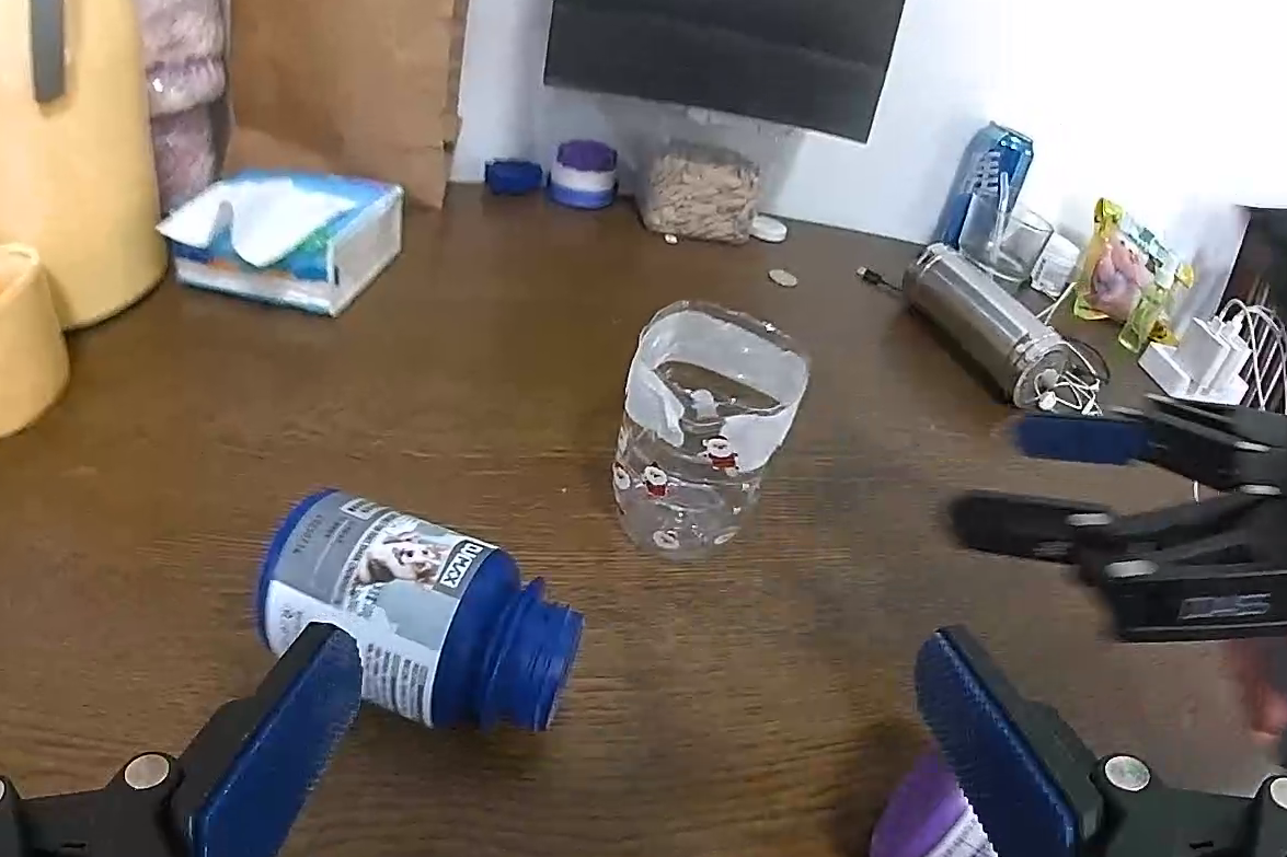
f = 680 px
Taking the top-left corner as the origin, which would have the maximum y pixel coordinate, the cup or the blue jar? the blue jar
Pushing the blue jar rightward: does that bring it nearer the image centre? yes
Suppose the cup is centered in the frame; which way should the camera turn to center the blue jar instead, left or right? left
